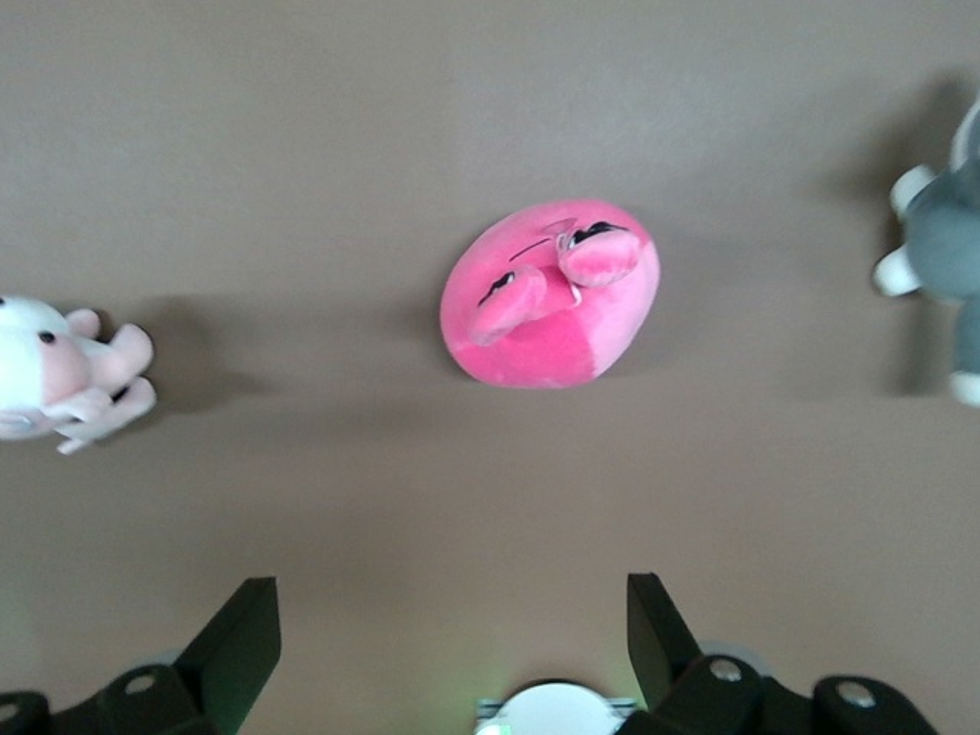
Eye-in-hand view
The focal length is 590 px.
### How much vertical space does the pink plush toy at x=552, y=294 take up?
I'd say 19.9 cm.

